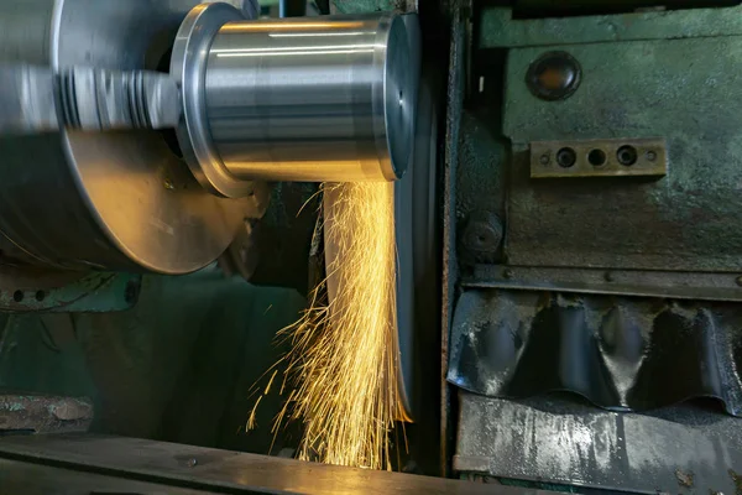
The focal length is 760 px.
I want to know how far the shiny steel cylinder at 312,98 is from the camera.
60.2 cm.
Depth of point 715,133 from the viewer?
79.5 cm.
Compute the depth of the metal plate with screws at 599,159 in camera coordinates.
80.5 cm.
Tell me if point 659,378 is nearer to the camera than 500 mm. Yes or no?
No.
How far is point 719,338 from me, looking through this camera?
75.6 cm.
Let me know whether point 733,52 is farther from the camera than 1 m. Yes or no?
No.
